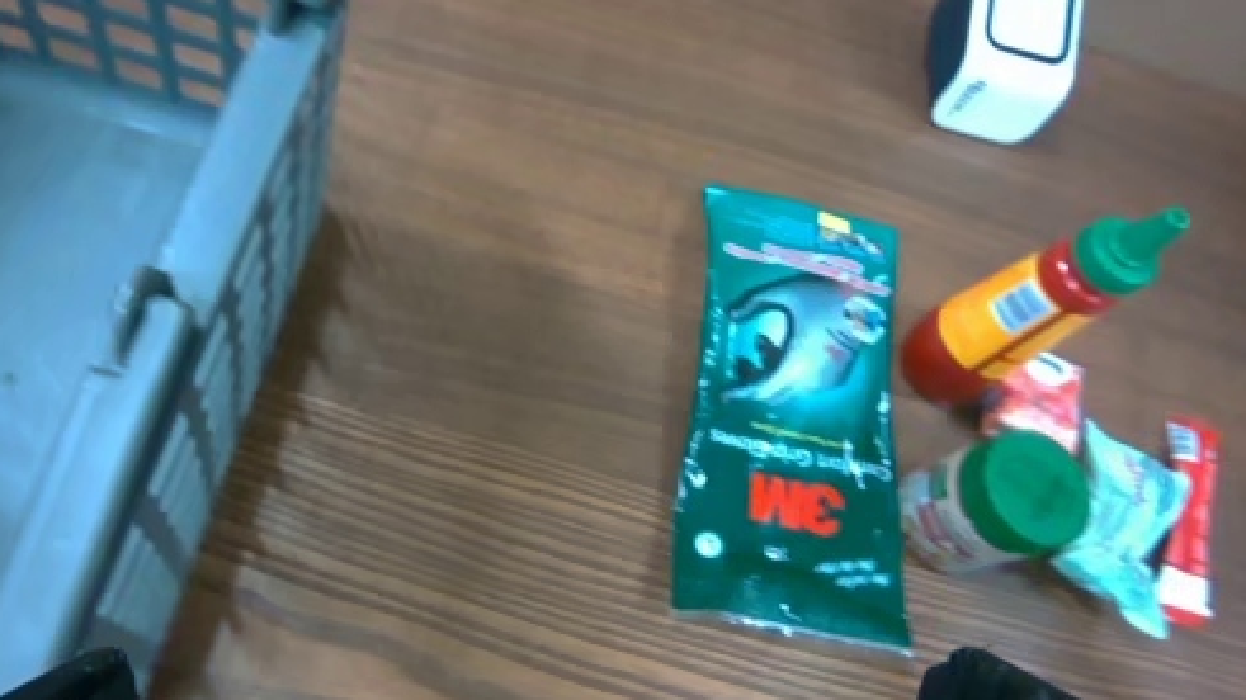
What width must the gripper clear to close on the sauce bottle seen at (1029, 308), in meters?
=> The estimated width of the sauce bottle seen at (1029, 308) is 0.049 meters.
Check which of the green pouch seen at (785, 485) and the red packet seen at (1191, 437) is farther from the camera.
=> Ranking the green pouch seen at (785, 485) and the red packet seen at (1191, 437) by depth, the farther comes out as the red packet.
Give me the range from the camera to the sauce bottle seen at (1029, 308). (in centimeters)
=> The sauce bottle seen at (1029, 308) appears at a camera distance of 45.3 centimeters.
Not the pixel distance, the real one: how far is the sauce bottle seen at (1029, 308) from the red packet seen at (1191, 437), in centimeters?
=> The distance of the sauce bottle seen at (1029, 308) from the red packet seen at (1191, 437) is about 23.5 centimeters.
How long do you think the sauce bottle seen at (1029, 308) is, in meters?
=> Judging from the image, the sauce bottle seen at (1029, 308) is about 0.177 meters long.
